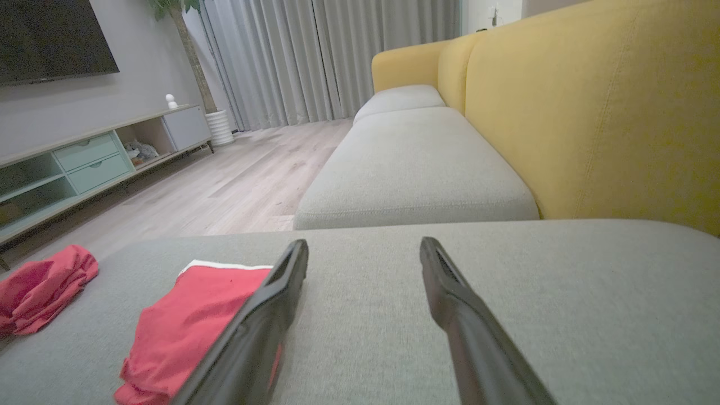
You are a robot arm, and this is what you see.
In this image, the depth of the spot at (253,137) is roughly 340.2 cm.
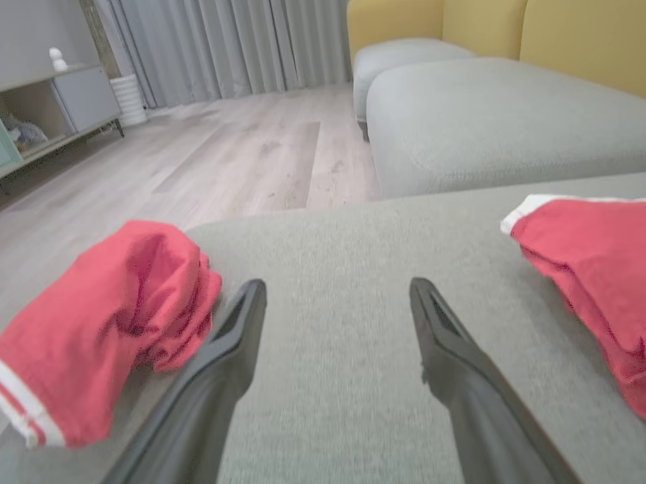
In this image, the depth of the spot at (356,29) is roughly 269.6 cm.
